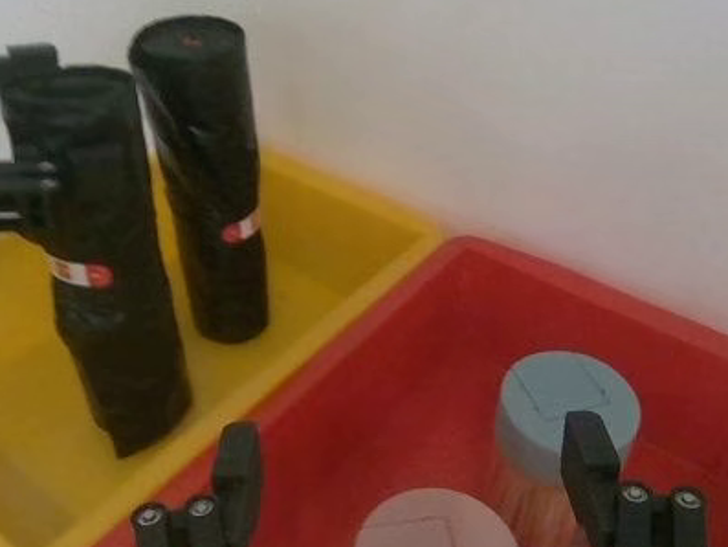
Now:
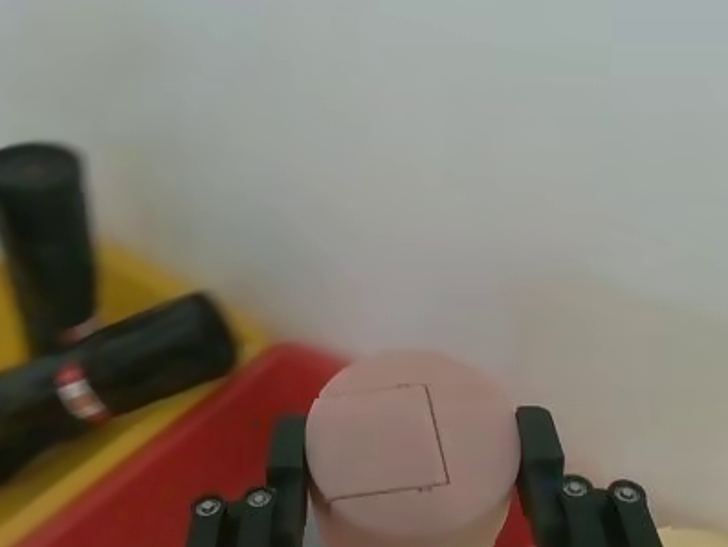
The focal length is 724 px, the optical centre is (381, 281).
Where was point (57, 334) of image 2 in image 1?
[218, 233]
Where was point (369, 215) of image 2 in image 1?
[566, 76]
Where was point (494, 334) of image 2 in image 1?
[725, 207]
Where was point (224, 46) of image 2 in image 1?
out of view
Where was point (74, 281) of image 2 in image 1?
[234, 170]
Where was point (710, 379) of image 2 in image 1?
out of view
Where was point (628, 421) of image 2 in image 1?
out of view
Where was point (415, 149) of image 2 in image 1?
out of view
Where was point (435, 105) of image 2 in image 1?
out of view
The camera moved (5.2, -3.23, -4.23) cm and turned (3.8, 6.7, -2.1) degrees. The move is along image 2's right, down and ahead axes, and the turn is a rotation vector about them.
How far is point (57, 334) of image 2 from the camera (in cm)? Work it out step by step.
Same point in image 1: (218, 233)
Lens distortion: small
With the camera's turn undone = (218, 233) rotated by (-3.8, -6.7, 2.1) degrees = (128, 273)
Shift in x = 128 - 57 = 71 px
Pixels from centre = 128 - 381 = -253 px
Depth = (focal length × move right - pixels from centre × move ahead) / shift = (724 × 5.2 - (-253) × (-4.23)) / 71 = (3764.8 - 1070.19) / 71 = 2694.61 / 71 = 38.0 cm
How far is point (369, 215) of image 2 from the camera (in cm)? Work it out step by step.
Same point in image 1: (566, 76)
Lens distortion: small
With the camera's turn undone = (566, 76) rotated by (-3.8, -6.7, 2.1) degrees = (482, 136)
Shift in x = 482 - 369 = 113 px
Pixels from centre = 482 - 381 = 101 px
Depth = (focal length × move right - pixels from centre × move ahead) / shift = (724 × 5.2 - 101 × (-4.23)) / 113 = (3764.8 - (-427.23)) / 113 = 4192.03 / 113 = 37.1 cm
